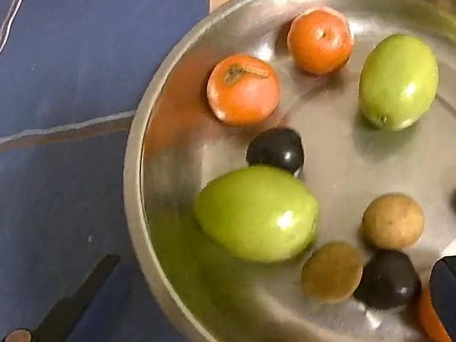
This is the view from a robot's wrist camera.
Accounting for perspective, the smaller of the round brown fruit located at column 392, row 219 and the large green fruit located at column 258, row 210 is the round brown fruit.
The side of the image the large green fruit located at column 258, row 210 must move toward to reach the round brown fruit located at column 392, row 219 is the right.
